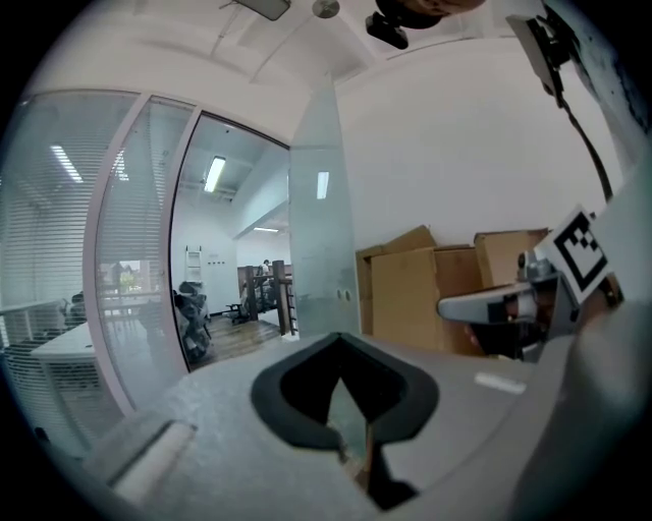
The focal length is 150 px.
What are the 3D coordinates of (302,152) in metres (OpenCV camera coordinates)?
(-0.198, -0.734, 0.926)

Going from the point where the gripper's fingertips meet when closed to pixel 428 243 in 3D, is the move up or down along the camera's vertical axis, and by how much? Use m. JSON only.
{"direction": "up", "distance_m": 0.130}

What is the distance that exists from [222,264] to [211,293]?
0.81 m

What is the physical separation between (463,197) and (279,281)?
7.189 feet

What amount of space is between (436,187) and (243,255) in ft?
14.28

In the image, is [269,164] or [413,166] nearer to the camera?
[413,166]

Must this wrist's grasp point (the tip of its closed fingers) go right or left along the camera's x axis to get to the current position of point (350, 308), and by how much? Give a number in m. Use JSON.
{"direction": "right", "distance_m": 0.060}

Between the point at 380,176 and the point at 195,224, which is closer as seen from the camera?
the point at 380,176

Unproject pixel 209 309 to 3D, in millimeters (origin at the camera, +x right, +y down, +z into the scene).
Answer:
(-2945, 1263, 3048)

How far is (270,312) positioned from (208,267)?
76.85 inches

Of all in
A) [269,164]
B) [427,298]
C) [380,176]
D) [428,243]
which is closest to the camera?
[427,298]

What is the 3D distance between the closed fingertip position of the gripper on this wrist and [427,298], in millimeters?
611

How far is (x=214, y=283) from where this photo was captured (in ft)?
10.79

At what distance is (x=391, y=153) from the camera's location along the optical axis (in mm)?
877

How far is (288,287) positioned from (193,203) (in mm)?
3571

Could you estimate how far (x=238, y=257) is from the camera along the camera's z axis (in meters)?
3.80

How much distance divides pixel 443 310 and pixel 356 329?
38.7cm

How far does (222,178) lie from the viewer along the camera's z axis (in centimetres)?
302.3

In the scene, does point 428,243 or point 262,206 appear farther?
point 262,206

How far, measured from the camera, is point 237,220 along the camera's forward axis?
11.229ft

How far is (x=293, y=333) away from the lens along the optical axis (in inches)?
81.07

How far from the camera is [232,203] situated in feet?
12.20

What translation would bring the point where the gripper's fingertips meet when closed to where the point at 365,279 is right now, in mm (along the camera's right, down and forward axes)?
(176, 60, 687)

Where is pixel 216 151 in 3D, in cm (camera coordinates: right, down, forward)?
(-223.7, -210.3, 222.0)

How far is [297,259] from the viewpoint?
106.0 centimetres

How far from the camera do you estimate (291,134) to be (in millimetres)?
1238

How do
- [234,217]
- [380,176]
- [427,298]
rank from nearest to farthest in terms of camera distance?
[427,298] → [380,176] → [234,217]
